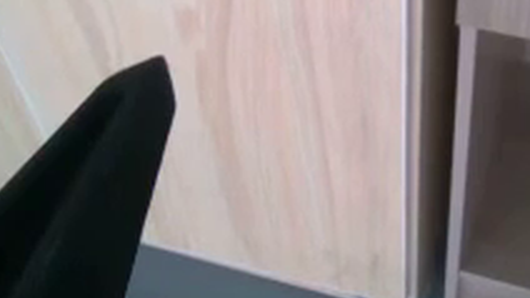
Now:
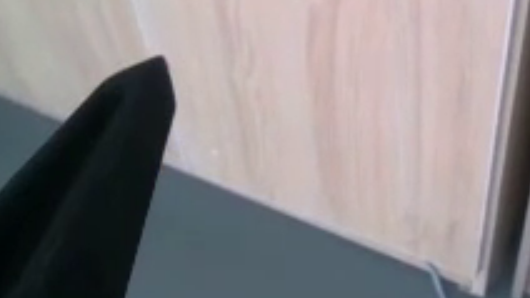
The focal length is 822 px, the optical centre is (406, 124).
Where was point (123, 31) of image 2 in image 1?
[3, 96]
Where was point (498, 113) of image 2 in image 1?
[406, 145]
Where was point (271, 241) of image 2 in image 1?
[190, 292]
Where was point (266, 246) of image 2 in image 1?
out of view
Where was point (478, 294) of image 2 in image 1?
out of view
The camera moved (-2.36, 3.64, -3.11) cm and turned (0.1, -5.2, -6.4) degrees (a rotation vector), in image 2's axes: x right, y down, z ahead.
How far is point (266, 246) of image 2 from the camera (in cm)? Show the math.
Same point in image 1: out of view, so can't triangulate
Depth ≈ 124.8 cm
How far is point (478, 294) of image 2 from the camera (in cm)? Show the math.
Same point in image 1: out of view, so can't triangulate
Depth ≈ 118.0 cm
